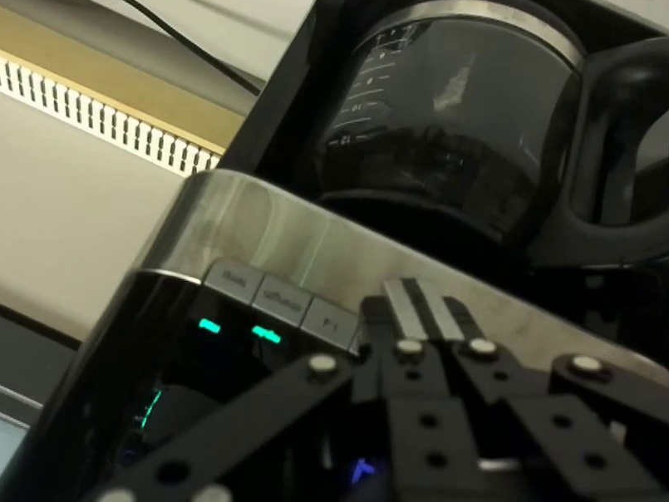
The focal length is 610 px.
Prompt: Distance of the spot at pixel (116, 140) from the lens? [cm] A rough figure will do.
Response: 63 cm

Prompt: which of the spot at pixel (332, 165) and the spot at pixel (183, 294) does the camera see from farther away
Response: the spot at pixel (332, 165)

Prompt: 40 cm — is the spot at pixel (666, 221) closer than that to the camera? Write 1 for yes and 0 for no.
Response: 1

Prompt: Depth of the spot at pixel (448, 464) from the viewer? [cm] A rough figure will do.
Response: 9 cm

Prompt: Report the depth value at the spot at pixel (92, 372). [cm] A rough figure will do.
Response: 17 cm

